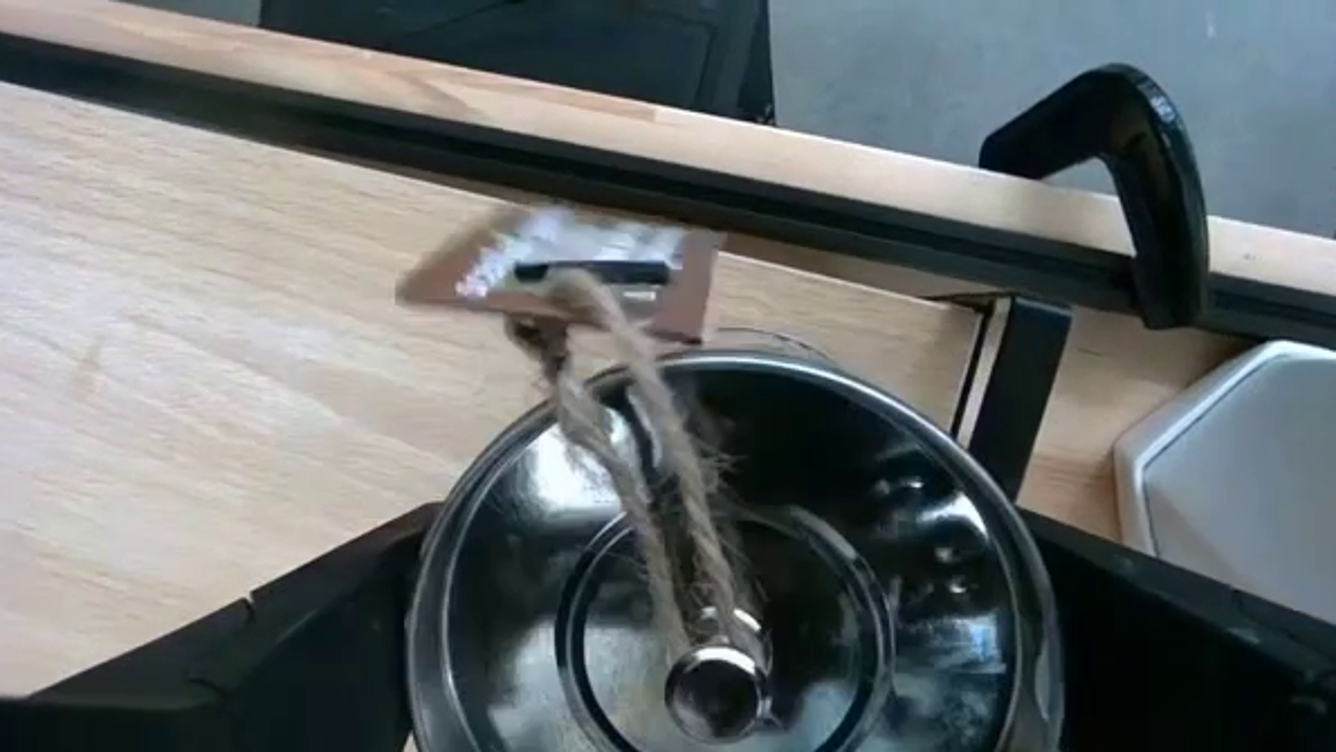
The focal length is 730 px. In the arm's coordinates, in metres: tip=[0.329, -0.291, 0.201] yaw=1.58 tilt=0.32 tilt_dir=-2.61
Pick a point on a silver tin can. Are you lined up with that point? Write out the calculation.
Silver tin can: pixel (728, 607)
Going straight down, the gripper lands at: (731, 528)
Error right in the picture ~ 0.001 m
Error up in the picture ~ -0.003 m
Picture right, in the arm's axes = (cos(yaw), sin(yaw)) = (cos(1.58), sin(1.58)) = (-0.009, 1.000)
Picture up, in the arm's axes = (-sin(yaw), cos(yaw)) = (-1.000, -0.009)
Move = error right * picture right + error up * picture up = 0.001 * (-0.009, 1.000) + (-0.003) * (-1.000, -0.009) = (0.003, 0.001) m
Goal = tip + move = (0.329, -0.291) + (0.003, 0.001) = (0.332, -0.290) m
Length of the move = sqrt(0.003**2 + 0.001**2) = 0.003 m
Lined up (within 0.02 m)? 0.003 < 0.02, so yes
